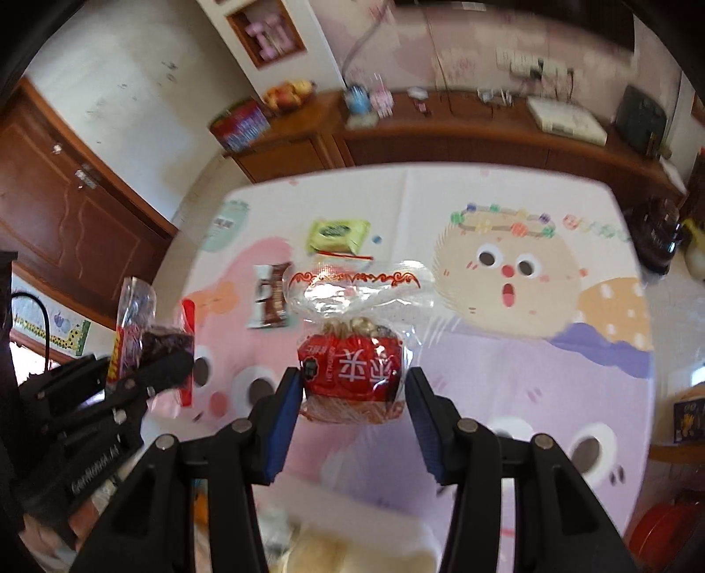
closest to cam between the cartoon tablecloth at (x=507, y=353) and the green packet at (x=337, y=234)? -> The cartoon tablecloth
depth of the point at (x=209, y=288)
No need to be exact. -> 37 cm
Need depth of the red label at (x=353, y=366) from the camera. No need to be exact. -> 11 cm
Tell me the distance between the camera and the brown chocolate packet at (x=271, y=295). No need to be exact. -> 30 cm
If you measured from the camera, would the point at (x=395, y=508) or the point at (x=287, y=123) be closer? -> The point at (x=395, y=508)
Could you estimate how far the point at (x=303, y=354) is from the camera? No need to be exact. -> 11 cm
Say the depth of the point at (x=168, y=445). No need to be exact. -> 6 cm
